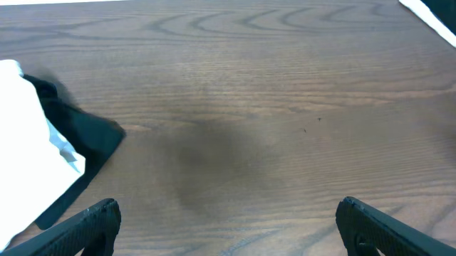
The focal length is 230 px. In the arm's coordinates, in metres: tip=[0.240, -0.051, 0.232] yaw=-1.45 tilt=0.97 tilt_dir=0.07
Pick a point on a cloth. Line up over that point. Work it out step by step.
Cloth: pixel (41, 167)
Going straight down, the gripper lands at: (215, 241)
Error right in the picture: about -0.193 m
Error up in the picture: about 0.065 m
Picture right, in the arm's axes = (cos(yaw), sin(yaw)) = (cos(-1.45), sin(-1.45)) = (0.121, -0.993)
Picture up, in the arm's axes = (-sin(yaw), cos(yaw)) = (0.993, 0.121)
Move = error right * picture right + error up * picture up = -0.193 * (0.121, -0.993) + 0.065 * (0.993, 0.121) = (0.041, 0.200) m
Goal = tip + move = (0.240, -0.051) + (0.041, 0.200) = (0.281, 0.149) m
Length of the move = sqrt(0.041^2 + 0.200^2) = 0.204 m
Already lined up (within 0.02 m)? 0.204 >= 0.02, so no
